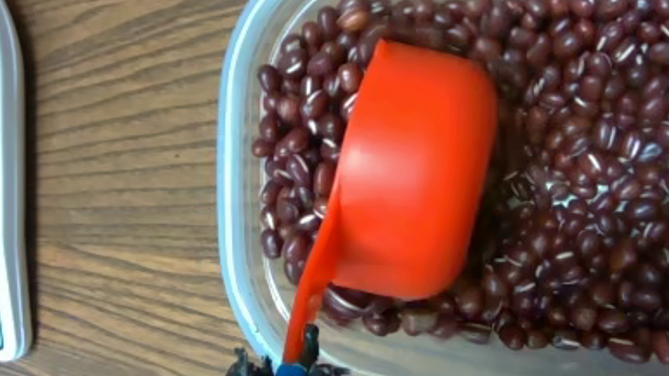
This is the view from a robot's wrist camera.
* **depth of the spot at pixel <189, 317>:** 243 millimetres
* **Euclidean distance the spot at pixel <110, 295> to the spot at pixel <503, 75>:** 209 millimetres
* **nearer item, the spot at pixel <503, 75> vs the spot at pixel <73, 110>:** the spot at pixel <503, 75>
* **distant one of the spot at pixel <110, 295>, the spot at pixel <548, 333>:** the spot at pixel <110, 295>
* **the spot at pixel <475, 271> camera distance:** 154 millimetres
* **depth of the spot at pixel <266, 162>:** 145 millimetres
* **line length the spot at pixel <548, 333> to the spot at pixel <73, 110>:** 240 millimetres
